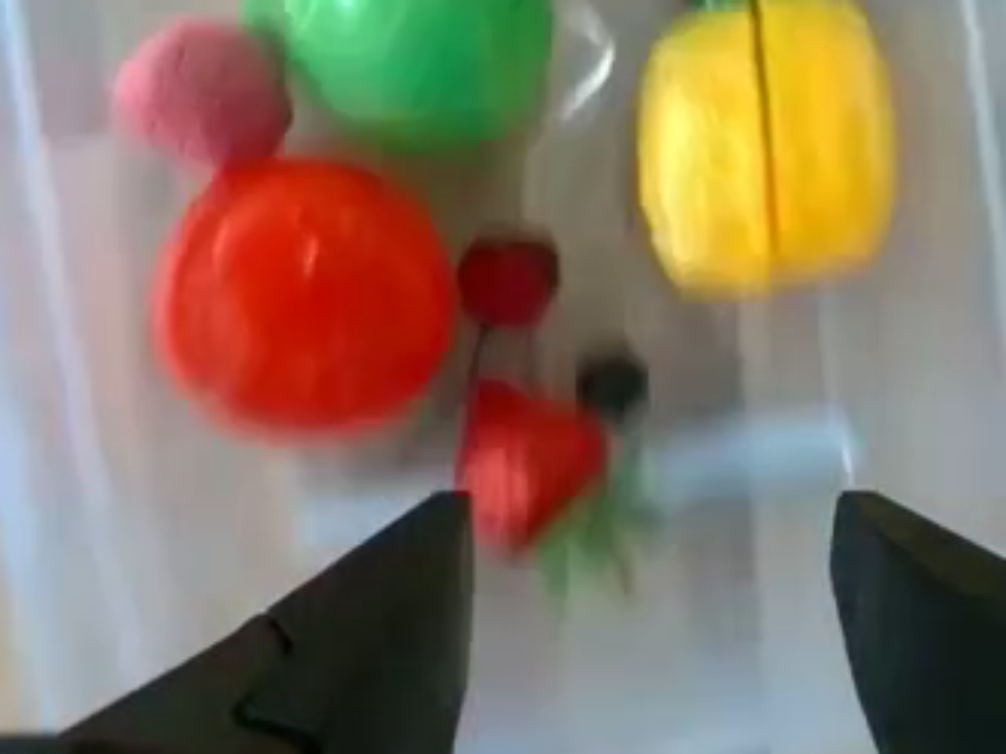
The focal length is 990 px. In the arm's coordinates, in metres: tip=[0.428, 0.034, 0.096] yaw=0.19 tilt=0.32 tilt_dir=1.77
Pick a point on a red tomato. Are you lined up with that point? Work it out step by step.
Red tomato: at (307, 286)
Spot straight below the gripper: (632, 442)
Gap right in the image ~ -0.059 m
Gap up in the image ~ 0.033 m
Image right, in the arm's axes = (cos(yaw), sin(yaw)) = (cos(0.19), sin(0.19)) = (0.982, 0.189)
Image up, in the arm's axes = (-sin(yaw), cos(yaw)) = (-0.189, 0.982)
Move = gap right * image right + gap up * image up = -0.059 * (0.982, 0.189) + 0.033 * (-0.189, 0.982) = (-0.064, 0.021) m
New position = tip + move = (0.428, 0.034) + (-0.064, 0.021) = (0.364, 0.055) m
Length of the move = sqrt((-0.064)**2 + 0.021**2) = 0.067 m
Lined up (within 0.02 m)? 0.067 >= 0.02, so no
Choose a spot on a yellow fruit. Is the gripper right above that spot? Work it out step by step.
Yellow fruit: at (765, 122)
Spot straight below the gripper: (632, 442)
Gap right in the image ~ 0.021 m
Gap up in the image ~ 0.061 m
Image right, in the arm's axes = (cos(yaw), sin(yaw)) = (cos(0.19), sin(0.19)) = (0.982, 0.189)
Image up, in the arm's axes = (-sin(yaw), cos(yaw)) = (-0.189, 0.982)
Move = gap right * image right + gap up * image up = 0.021 * (0.982, 0.189) + 0.061 * (-0.189, 0.982) = (0.009, 0.064) m
New position = tip + move = (0.428, 0.034) + (0.009, 0.064) = (0.437, 0.098) m
Length of the move = sqrt(0.009**2 + 0.064**2) = 0.065 m
Lined up (within 0.02 m)? 0.065 >= 0.02, so no
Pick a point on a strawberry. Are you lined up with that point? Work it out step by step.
Strawberry: at (522, 461)
Spot straight below the gripper: (632, 442)
Gap right in the image ~ -0.024 m
Gap up in the image ~ -0.002 m
Image right, in the arm's axes = (cos(yaw), sin(yaw)) = (cos(0.19), sin(0.19)) = (0.982, 0.189)
Image up, in the arm's axes = (-sin(yaw), cos(yaw)) = (-0.189, 0.982)
Move = gap right * image right + gap up * image up = -0.024 * (0.982, 0.189) + (-0.002) * (-0.189, 0.982) = (-0.023, -0.007) m
New position = tip + move = (0.428, 0.034) + (-0.023, -0.007) = (0.405, 0.027) m
Length of the move = sqrt((-0.023)**2 + (-0.007)**2) = 0.024 m
Lined up (within 0.02 m)? 0.024 >= 0.02, so no
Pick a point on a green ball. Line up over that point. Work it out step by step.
Green ball: at (410, 1)
Spot straight below the gripper: (632, 442)
Gap right in the image ~ -0.039 m
Gap up in the image ~ 0.081 m
Image right, in the arm's axes = (cos(yaw), sin(yaw)) = (cos(0.19), sin(0.19)) = (0.982, 0.189)
Image up, in the arm's axes = (-sin(yaw), cos(yaw)) = (-0.189, 0.982)
Move = gap right * image right + gap up * image up = -0.039 * (0.982, 0.189) + 0.081 * (-0.189, 0.982) = (-0.054, 0.072) m
New position = tip + move = (0.428, 0.034) + (-0.054, 0.072) = (0.374, 0.106) m
Length of the move = sqrt((-0.054)**2 + 0.072**2) = 0.090 m
Lined up before the move (within 0.02 m)? 0.090 >= 0.02, so no
